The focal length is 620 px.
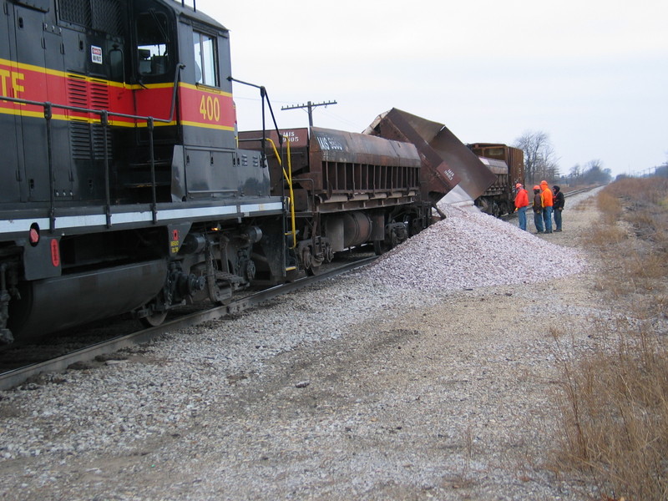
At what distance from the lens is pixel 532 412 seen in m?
4.49

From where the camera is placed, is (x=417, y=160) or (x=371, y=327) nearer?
(x=371, y=327)

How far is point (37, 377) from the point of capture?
554 cm

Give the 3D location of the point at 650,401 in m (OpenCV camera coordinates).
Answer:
(2.24, 1.07, 4.38)

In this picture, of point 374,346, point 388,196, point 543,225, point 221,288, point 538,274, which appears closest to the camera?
point 374,346

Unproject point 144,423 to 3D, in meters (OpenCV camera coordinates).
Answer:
(-1.43, 1.31, 4.68)

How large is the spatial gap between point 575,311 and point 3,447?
666 cm

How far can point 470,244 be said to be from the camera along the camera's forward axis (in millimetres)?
13109

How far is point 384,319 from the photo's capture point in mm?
8211

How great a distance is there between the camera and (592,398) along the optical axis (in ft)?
14.3

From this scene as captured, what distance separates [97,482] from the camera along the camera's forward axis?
12.2 feet

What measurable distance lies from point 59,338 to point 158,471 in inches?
153

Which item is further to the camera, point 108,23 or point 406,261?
point 406,261

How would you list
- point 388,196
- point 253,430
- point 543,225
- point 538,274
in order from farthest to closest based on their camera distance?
point 543,225
point 388,196
point 538,274
point 253,430

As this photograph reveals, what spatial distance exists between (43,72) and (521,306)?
21.6ft

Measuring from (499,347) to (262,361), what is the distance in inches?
96.4

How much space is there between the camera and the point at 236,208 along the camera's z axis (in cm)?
802

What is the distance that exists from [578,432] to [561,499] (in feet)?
1.94

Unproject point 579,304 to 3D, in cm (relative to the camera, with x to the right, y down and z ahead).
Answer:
(341, 75, 856)

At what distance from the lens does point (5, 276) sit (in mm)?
5008

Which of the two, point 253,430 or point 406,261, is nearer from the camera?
point 253,430

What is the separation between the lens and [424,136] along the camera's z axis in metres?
18.5

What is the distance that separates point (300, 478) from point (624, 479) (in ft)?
5.83
